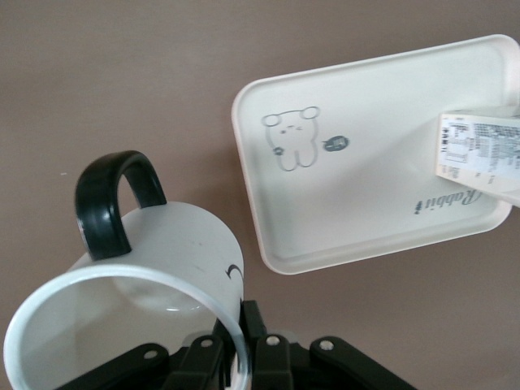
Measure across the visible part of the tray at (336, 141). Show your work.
True size ≈ 22.1 cm
Edge pixels: (371, 59), (407, 248)
Size in the image = √((407 − 371)² + (248 − 59)²) = 192 px
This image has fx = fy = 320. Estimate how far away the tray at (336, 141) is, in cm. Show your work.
Depth = focal length × true size / size in the image = 320 × 22.1 / 192 = 36.8 cm
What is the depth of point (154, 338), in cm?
18.5
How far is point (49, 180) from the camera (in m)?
0.33
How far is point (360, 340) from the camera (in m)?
0.42
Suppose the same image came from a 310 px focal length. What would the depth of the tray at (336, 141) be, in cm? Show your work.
Depth = focal length × true size / size in the image = 310 × 22.1 / 192 = 35.7 cm
